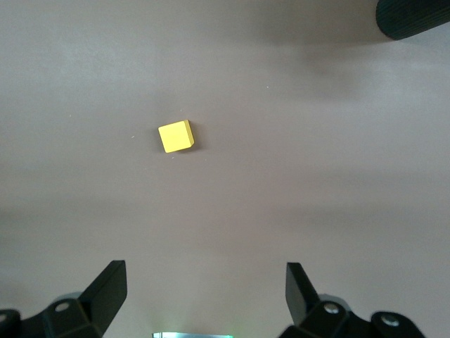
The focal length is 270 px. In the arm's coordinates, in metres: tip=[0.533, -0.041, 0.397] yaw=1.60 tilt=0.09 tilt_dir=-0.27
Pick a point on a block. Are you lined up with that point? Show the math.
Block: at (175, 136)
Spot straight below the gripper: (224, 159)
Error right in the picture ≈ -0.088 m
Error up in the picture ≈ 0.053 m
Picture right, in the arm's axes = (cos(yaw), sin(yaw)) = (cos(1.60), sin(1.60)) = (-0.029, 1.000)
Picture up, in the arm's axes = (-sin(yaw), cos(yaw)) = (-1.000, -0.029)
Move = error right · picture right + error up · picture up = -0.088 · (-0.029, 1.000) + 0.053 · (-1.000, -0.029) = (-0.050, -0.090) m
Goal = tip + move = (0.533, -0.041) + (-0.050, -0.090) = (0.483, -0.131) m
Length of the move = √((-0.050)² + (-0.090)²) = 0.103 m
Lined up (within 0.02 m)? 0.103 ≥ 0.02, so no
